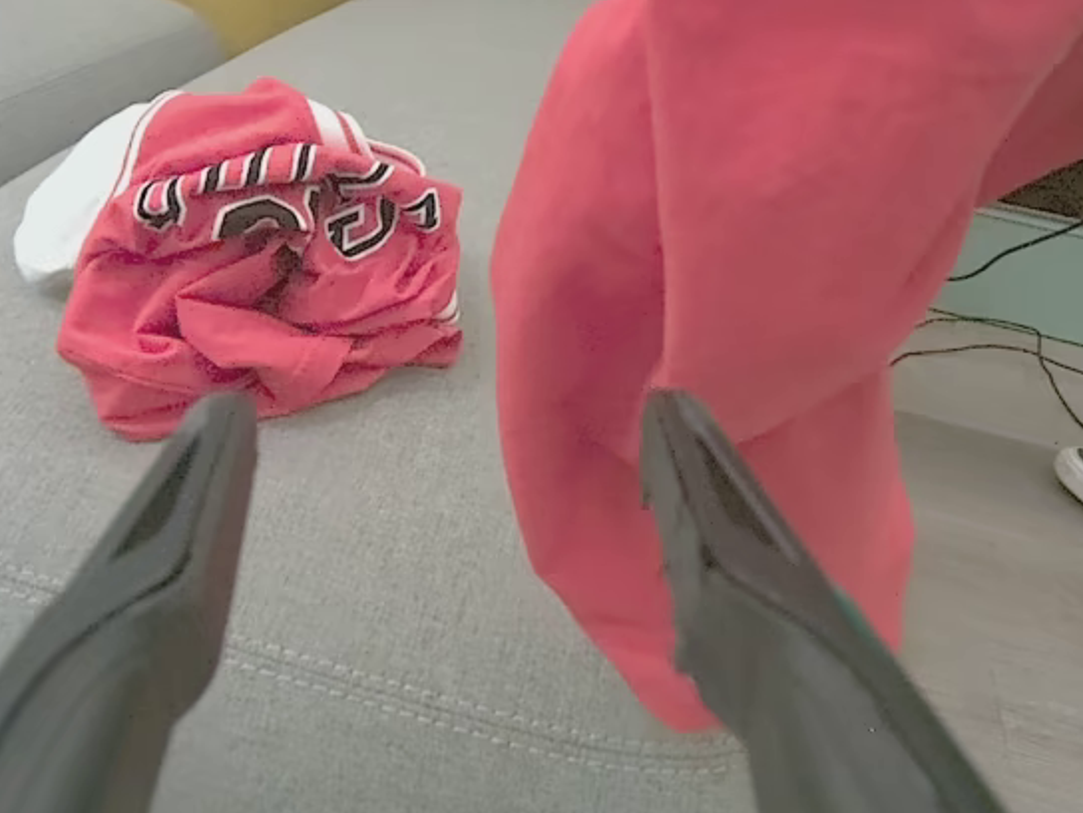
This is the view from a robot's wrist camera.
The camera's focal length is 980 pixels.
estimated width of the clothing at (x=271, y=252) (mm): 170
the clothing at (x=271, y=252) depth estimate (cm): 42
